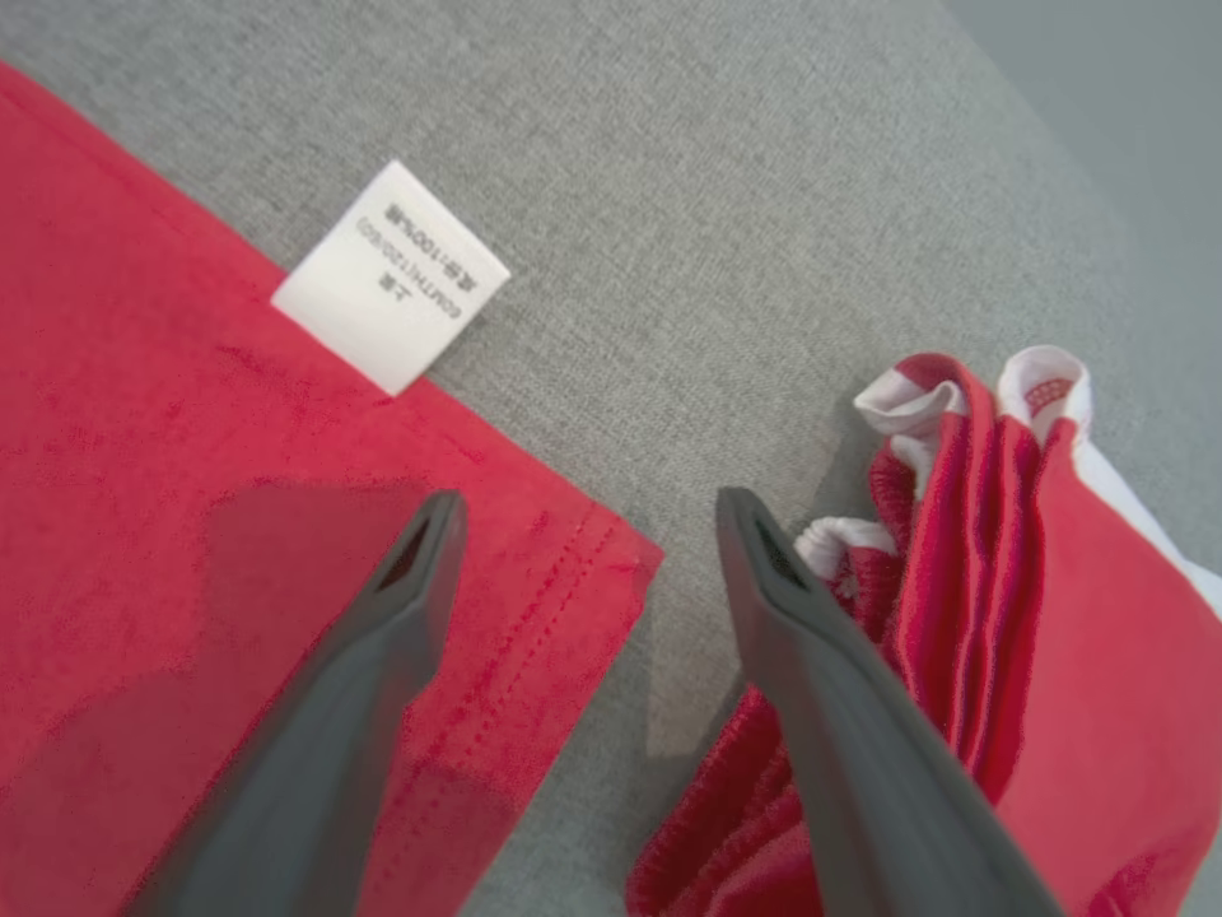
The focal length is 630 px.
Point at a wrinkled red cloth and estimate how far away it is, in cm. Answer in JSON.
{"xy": [1031, 603], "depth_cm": 11.1}
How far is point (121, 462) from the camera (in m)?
0.10
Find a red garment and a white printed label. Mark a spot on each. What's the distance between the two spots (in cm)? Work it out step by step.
Red garment: at (87, 482), depth ~ 10.0 cm
White printed label: at (397, 278), depth ~ 10.5 cm
Offset across the image ~ 6.0 cm
Depth offset = 10.5 - 10.0 = 0.5 cm
Total distance = sqrt(offset across the image**2 + depth offset**2) = sqrt(6.0**2 + 0.5**2) = 6.0 cm
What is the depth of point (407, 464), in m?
0.12
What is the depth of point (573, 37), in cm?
14.1
